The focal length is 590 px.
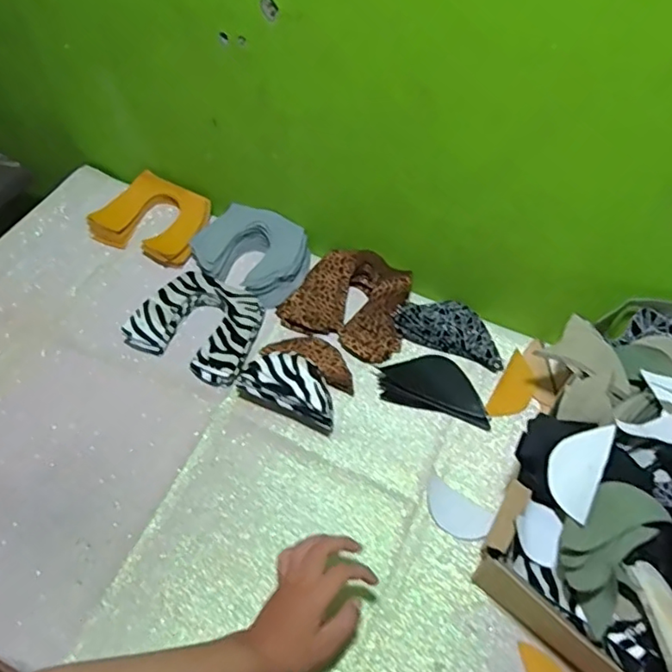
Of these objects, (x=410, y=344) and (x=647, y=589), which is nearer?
(x=647, y=589)

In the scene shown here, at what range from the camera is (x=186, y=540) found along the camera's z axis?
2.050 feet

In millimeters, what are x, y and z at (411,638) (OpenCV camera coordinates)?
(74, 299, 579)

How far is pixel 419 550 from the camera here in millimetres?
629

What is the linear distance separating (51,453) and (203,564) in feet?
0.732

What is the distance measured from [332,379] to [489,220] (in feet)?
0.895

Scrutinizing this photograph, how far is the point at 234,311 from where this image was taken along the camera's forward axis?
0.759m

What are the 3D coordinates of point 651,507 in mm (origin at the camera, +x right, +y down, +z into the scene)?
(273, 149, 507)

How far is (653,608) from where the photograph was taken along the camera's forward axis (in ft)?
1.548

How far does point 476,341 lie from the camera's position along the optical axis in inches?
30.05

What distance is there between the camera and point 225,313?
769mm

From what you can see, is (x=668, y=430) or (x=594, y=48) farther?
(x=668, y=430)

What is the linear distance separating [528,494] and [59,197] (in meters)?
0.787

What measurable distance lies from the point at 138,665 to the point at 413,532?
31.0cm

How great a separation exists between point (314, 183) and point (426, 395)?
31.8 centimetres

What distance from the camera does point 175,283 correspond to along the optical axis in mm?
796

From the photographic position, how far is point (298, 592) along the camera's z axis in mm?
511

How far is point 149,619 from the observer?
1.906 ft

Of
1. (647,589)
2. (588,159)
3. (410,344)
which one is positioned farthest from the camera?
(410,344)

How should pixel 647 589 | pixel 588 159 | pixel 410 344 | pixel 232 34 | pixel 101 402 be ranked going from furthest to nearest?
pixel 410 344 > pixel 101 402 > pixel 232 34 > pixel 588 159 > pixel 647 589

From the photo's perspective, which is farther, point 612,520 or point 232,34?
point 232,34

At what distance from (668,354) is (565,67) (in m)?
0.329

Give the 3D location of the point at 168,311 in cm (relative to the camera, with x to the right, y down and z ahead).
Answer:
(-21.8, -3.2, 76.4)
